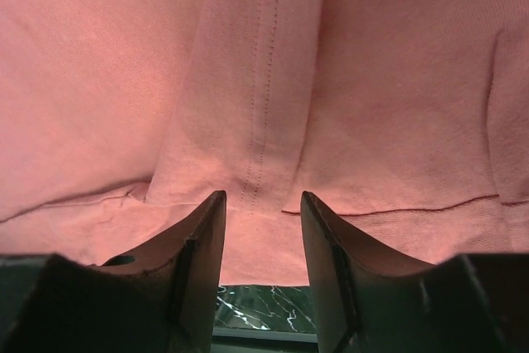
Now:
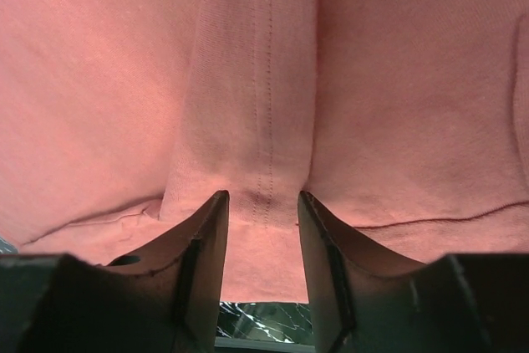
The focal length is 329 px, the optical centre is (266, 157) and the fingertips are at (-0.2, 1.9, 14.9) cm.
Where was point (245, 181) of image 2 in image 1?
[235, 168]
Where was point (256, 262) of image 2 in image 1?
[238, 246]
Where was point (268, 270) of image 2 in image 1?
[250, 254]
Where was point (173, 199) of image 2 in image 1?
[162, 182]
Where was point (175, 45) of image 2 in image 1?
[176, 31]
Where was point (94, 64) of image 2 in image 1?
[88, 44]
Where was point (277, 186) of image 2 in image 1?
[265, 175]
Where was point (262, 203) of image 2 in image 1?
[250, 190]
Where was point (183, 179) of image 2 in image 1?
[174, 163]
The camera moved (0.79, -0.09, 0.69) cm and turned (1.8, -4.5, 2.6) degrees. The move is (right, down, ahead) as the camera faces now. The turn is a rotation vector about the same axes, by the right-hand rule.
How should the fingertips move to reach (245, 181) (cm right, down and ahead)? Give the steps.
In image 1: (235, 168)
Lens distortion: small
Corrected for the turn = (235, 168) rotated by (-1.8, 4.5, -2.6) degrees = (262, 179)
Shift in x = 262 - 245 = 17 px
Pixels from centre = 262 - 266 = -4 px
Depth = (focal length * move right - pixels from centre * move ahead) / shift = (329 * 0.79 - (-4) * 0.69) / 17 = (259.91 - (-2.76)) / 17 = 262.67 / 17 = 15.5 cm
Right of the camera = (x - centre x) * depth / focal length = (245 - 266) * 15.5 / 329 = -1.0 cm
Down from the camera = (y - centre y) * depth / focal length = (181 - 157) * 15.5 / 329 = 1.1 cm
From the fingertips = (right, down, depth) - fingertips = (-1.0, 1.1, 15.5) - (-0.2, 1.9, 14.9) = (-0.8, -0.8, 0.6) cm
If I closed now, would that point be between the fingertips? maybe
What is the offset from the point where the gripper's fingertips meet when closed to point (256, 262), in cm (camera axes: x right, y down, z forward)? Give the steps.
In image 1: (238, 246)
Lens distortion: small
Corrected for the turn = (238, 246) rotated by (-1.8, 4.5, -2.6) degrees = (268, 257)
Shift in x = 268 - 256 = 12 px
Pixels from centre = 268 - 266 = 2 px
Depth = (focal length * move right - pixels from centre * move ahead) / shift = (329 * 0.79 - 2 * 0.69) / 12 = (259.91 - 1.38) / 12 = 258.53 / 12 = 21.5 cm
Right of the camera = (x - centre x) * depth / focal length = (256 - 266) * 21.5 / 329 = -0.7 cm
Down from the camera = (y - centre y) * depth / focal length = (262 - 157) * 21.5 / 329 = 6.9 cm
From the fingertips = (right, down, depth) - fingertips = (-0.7, 6.9, 21.5) - (-0.2, 1.9, 14.9) = (-0.5, 5.0, 6.6) cm
If I closed now, would that point be between the fingertips? no
